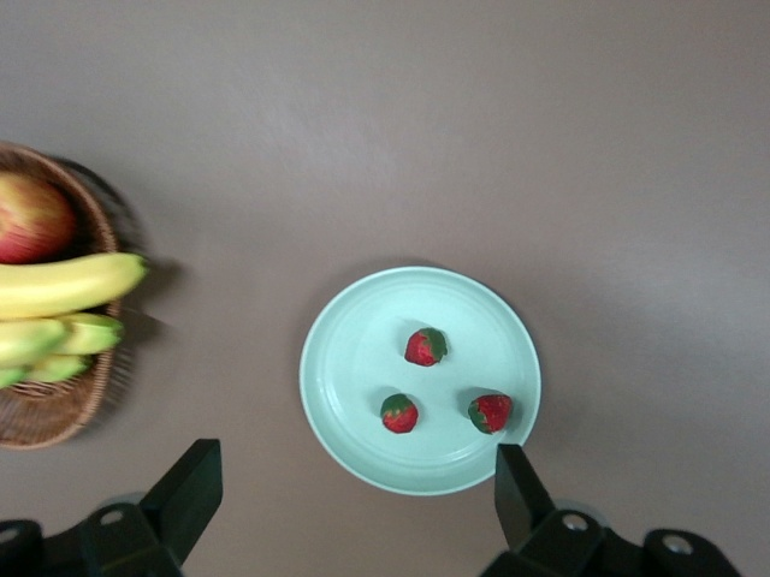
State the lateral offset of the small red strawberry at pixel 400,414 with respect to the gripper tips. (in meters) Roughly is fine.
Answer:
For the small red strawberry at pixel 400,414: 0.02 meters to the right.
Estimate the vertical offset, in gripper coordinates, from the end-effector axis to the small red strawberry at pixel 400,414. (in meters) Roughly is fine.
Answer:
The TCP, moving up or down in the gripper's frame to center on the small red strawberry at pixel 400,414, needs to go 0.06 meters down.
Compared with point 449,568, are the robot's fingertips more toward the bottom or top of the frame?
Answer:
The robot's fingertips are nearer the top of the frame than point 449,568.
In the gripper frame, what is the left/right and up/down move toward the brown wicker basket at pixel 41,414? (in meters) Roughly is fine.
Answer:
In the tool frame, pointing the fingers straight at the brown wicker basket at pixel 41,414 calls for a shift of 0.32 meters to the left and 0.08 meters down.
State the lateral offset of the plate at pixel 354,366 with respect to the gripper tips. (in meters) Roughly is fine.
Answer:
For the plate at pixel 354,366: 0.02 meters to the left.
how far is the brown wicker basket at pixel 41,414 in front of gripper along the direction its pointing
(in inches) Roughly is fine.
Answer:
11 inches forward.
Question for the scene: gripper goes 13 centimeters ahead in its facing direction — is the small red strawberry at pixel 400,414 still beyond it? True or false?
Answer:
True
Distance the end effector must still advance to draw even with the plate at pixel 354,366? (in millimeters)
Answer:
Around 246 millimeters forward.
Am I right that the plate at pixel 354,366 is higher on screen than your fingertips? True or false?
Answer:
True.
